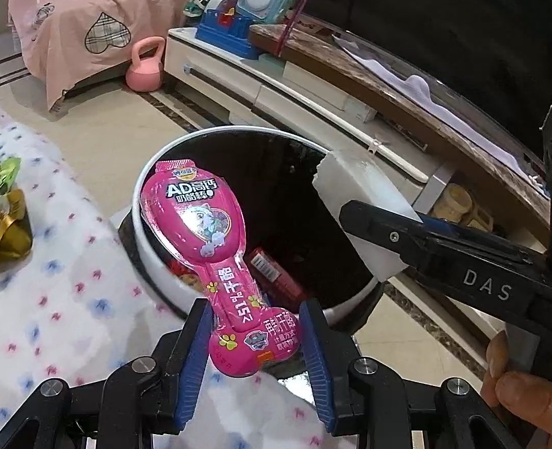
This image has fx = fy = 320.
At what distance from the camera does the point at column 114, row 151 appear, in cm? Approximately 98.3 cm
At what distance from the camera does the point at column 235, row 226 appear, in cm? Approximately 13.2 cm
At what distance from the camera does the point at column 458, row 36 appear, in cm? Approximately 67.7 cm
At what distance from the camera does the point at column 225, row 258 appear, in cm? Approximately 12.5 cm
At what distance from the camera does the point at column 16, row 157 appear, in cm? Approximately 22.9 cm
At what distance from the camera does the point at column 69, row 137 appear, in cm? Approximately 97.4 cm
